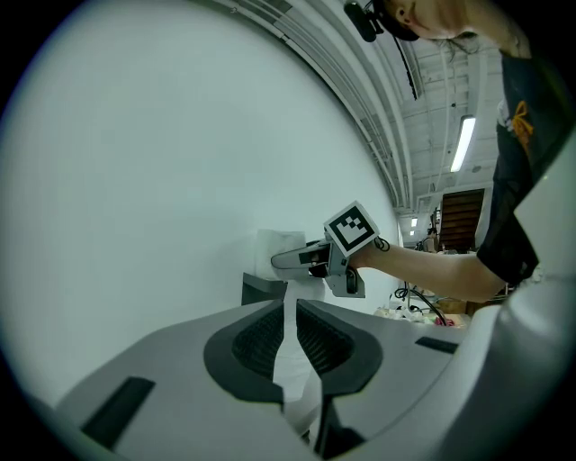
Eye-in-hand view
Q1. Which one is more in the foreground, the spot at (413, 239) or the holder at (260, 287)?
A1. It's the holder at (260, 287).

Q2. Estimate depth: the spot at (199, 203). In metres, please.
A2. Looks like 0.227 metres.

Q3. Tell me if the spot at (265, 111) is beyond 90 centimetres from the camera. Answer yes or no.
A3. No

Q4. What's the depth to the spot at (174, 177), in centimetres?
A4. Roughly 19.4 centimetres.

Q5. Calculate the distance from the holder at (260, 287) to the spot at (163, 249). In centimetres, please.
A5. I get 18.1 centimetres.

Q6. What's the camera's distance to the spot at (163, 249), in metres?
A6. Roughly 0.178 metres.

